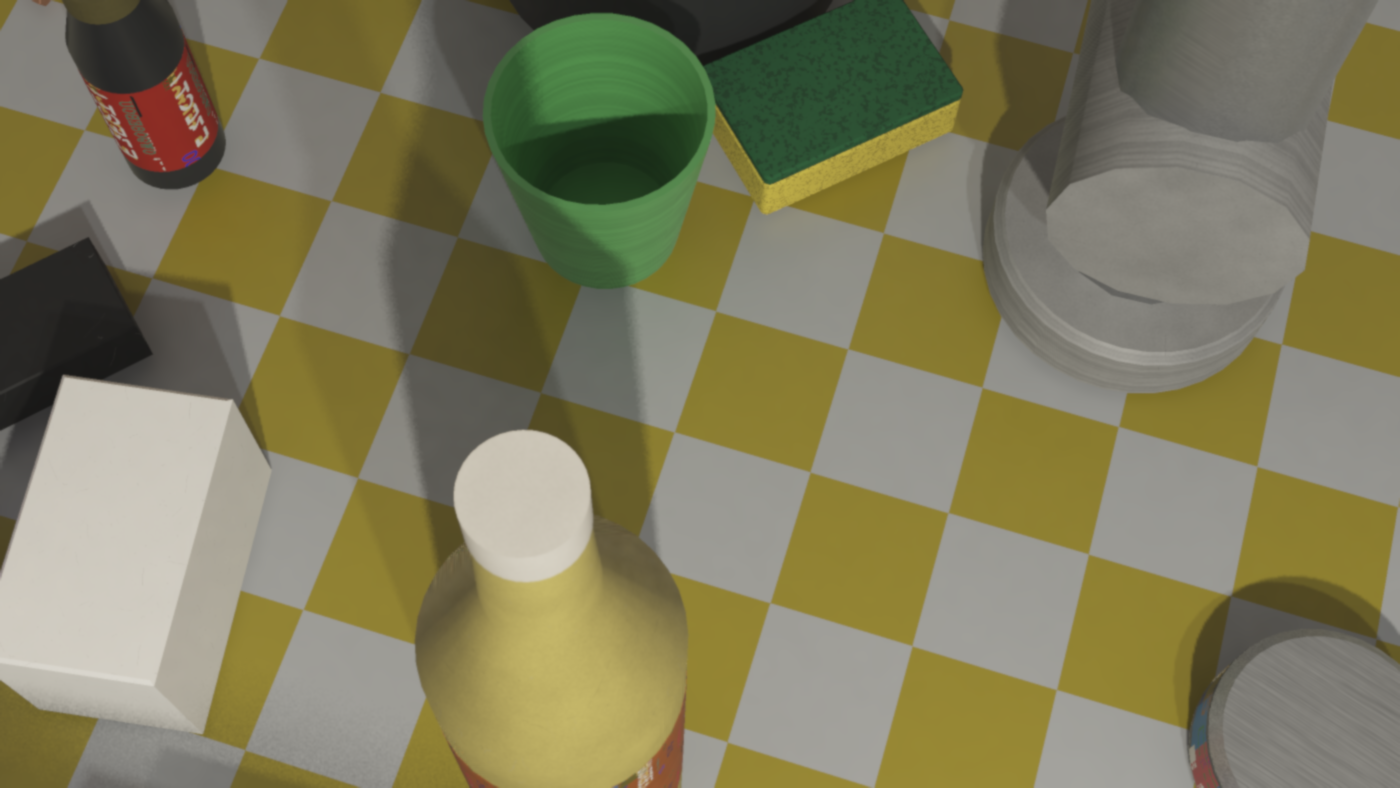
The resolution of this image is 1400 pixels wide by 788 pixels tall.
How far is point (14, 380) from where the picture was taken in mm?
706

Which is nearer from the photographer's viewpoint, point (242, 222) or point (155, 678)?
point (155, 678)

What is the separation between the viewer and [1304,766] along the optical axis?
0.647 m

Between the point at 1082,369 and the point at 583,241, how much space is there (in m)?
0.206

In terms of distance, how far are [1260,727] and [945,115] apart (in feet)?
0.930

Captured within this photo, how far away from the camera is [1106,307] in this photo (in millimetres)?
718

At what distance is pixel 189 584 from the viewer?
63.6cm

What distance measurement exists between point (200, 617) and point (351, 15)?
294 mm

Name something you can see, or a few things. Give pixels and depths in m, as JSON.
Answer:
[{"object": "cup", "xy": [601, 142], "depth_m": 0.765}, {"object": "sponge", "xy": [830, 100], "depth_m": 0.758}]

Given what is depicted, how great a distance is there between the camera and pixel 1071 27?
0.813 meters

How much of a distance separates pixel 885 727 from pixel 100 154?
1.343ft

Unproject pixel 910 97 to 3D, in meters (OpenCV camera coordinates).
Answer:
(0.088, -0.124, 0.759)

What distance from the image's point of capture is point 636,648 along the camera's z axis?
0.477 meters

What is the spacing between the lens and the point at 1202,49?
57.4 cm

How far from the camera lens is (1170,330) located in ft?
2.345

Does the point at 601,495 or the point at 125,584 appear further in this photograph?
the point at 601,495

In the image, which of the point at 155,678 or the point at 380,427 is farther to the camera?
the point at 380,427

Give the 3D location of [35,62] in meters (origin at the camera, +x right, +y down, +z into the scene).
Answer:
(-0.291, -0.145, 0.796)
